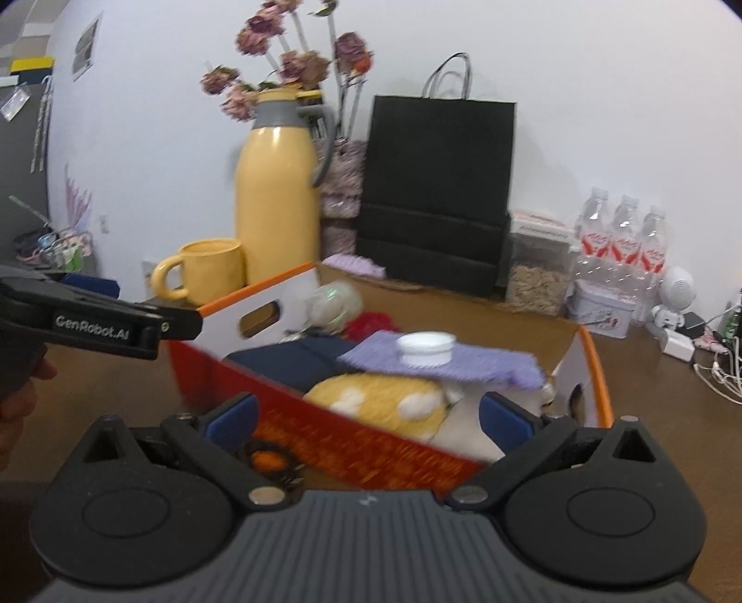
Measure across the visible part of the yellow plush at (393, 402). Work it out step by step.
True size ≈ 9.0 cm
Endpoints: (318, 383), (445, 415)
Size in the image = √((445 - 318)² + (415 - 383)²) = 131 px
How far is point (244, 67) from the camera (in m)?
0.69
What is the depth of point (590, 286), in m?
0.49
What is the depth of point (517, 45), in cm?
45.8
